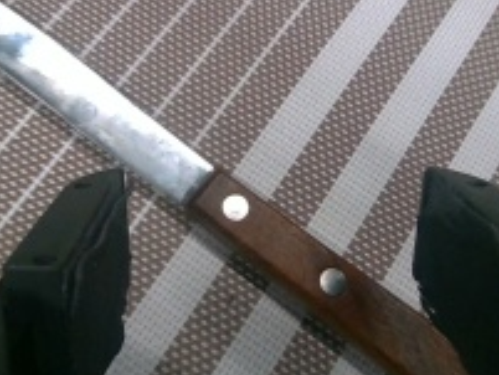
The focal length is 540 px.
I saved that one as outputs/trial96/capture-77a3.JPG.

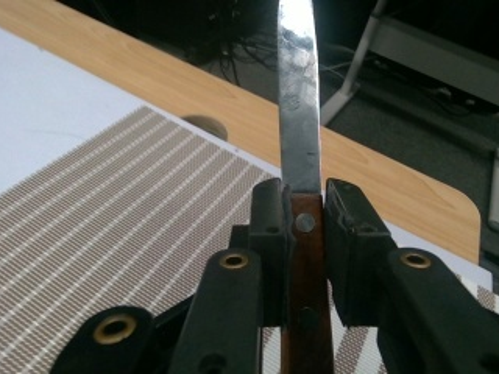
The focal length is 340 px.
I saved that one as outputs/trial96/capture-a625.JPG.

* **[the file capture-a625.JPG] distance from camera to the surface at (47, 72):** 28.9 cm
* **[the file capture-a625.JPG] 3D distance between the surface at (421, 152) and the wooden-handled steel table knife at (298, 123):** 145.2 cm
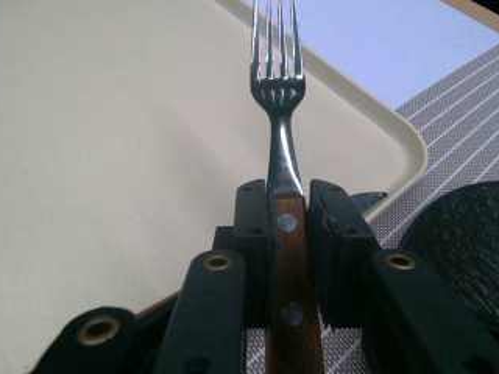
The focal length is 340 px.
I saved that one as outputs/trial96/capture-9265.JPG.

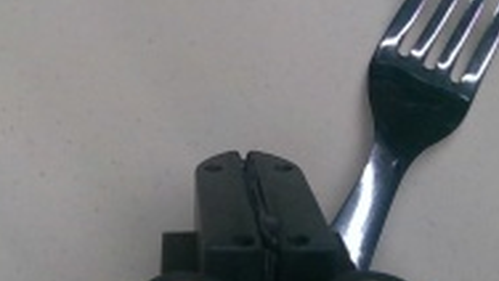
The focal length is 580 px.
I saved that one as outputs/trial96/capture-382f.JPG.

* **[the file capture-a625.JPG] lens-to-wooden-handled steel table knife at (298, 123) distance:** 10.6 cm
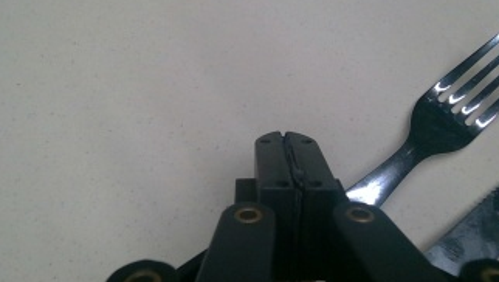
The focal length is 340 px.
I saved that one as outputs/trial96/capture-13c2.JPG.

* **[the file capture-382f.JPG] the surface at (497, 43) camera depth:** 14.4 cm
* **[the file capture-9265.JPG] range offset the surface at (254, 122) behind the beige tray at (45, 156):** 3.3 cm
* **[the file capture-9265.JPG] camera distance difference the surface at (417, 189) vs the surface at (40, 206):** 3.6 cm
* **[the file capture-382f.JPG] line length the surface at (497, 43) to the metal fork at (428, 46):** 1.7 cm
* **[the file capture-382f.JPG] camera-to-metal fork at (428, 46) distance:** 14.2 cm
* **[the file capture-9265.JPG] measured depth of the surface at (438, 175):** 22.2 cm
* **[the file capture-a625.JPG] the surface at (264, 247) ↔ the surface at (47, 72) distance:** 29.3 cm
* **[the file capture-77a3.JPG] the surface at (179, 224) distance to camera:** 13.2 cm
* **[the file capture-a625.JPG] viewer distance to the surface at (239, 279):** 6.4 cm
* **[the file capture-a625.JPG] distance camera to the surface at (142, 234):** 20.3 cm
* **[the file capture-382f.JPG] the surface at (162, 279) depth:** 7.2 cm
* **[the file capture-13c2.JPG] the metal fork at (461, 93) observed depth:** 13.0 cm
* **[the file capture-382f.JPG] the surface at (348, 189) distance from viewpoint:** 12.3 cm
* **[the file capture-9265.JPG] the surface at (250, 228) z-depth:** 7.8 cm
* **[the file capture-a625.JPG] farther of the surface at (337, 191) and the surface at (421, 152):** The surface at (421, 152)
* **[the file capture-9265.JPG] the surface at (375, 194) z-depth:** 20.1 cm
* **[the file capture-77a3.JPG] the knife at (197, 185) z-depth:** 13.0 cm
